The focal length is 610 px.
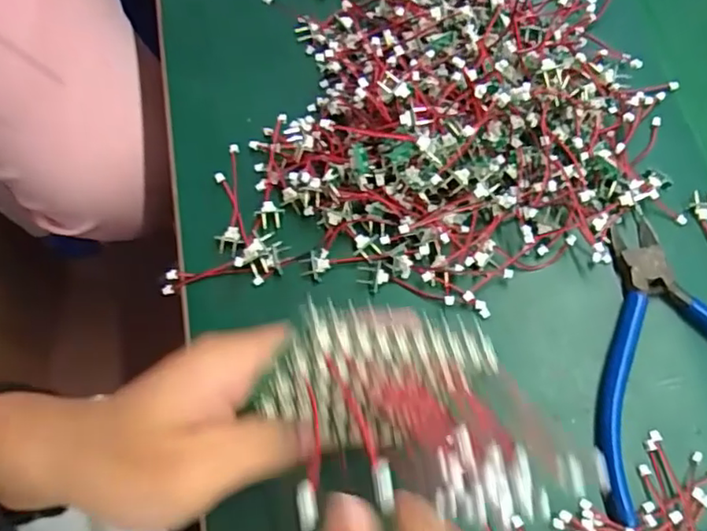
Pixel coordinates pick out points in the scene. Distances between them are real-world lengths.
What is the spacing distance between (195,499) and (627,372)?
0.201 metres

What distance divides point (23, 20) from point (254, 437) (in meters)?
0.496

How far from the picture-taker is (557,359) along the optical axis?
30.1 centimetres

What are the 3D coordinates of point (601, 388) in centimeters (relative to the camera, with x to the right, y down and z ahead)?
(12.1, 6.0, 29.2)

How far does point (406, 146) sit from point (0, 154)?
0.410 m

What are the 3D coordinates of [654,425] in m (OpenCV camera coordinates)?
(0.143, 0.075, 0.285)

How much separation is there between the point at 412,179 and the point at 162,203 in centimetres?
30.2

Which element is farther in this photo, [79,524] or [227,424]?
[79,524]

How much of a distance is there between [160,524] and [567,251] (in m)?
0.229

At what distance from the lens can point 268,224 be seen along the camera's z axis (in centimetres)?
33.4

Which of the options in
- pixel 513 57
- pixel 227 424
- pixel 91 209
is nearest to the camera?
pixel 227 424

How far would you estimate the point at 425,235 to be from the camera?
0.316 m

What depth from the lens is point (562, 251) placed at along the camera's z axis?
31.9 centimetres

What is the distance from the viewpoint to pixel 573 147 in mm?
311

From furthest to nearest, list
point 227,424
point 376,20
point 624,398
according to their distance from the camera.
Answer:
1. point 376,20
2. point 624,398
3. point 227,424

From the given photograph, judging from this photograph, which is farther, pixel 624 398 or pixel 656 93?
pixel 656 93

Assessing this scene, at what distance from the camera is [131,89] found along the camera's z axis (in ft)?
1.858

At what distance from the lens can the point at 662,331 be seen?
0.972 feet

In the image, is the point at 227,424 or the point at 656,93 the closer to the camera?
the point at 227,424

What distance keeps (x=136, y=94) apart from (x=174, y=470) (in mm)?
440

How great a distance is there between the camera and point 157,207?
54.1 centimetres

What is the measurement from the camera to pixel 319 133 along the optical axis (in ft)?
1.116

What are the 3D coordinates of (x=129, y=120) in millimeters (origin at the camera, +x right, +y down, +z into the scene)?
(-202, -133, 560)
